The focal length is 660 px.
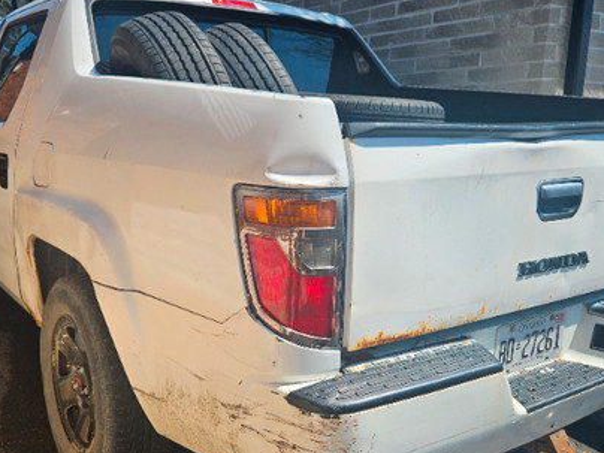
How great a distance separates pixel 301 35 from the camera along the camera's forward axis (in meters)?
3.55

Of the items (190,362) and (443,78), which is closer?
(190,362)

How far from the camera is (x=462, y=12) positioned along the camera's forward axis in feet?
15.8

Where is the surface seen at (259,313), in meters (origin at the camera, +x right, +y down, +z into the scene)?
(-0.11, 0.22, 1.67)

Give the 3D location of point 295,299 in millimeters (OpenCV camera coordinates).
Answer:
(-17, 185, 1649)

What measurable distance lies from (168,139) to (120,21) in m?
1.33

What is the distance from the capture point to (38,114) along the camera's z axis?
9.02 feet

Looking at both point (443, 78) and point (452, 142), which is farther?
point (443, 78)

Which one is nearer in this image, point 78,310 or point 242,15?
point 78,310

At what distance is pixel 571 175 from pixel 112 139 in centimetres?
148

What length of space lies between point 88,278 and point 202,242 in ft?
2.78

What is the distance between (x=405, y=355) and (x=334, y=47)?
231 centimetres

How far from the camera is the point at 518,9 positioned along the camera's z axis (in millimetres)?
4426

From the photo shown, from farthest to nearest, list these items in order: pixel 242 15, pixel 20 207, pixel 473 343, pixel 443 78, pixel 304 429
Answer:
pixel 443 78, pixel 242 15, pixel 20 207, pixel 473 343, pixel 304 429

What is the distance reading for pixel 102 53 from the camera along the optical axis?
9.33 feet

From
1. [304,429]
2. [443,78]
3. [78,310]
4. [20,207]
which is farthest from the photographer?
[443,78]

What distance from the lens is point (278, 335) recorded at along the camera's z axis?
5.40 feet

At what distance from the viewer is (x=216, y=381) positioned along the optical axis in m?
1.79

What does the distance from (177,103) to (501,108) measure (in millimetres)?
2007

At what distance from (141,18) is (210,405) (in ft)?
4.91

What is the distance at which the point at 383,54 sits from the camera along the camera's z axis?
5530 millimetres

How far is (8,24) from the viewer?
3.65m

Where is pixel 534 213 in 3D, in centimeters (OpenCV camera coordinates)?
(71, -4, 206)
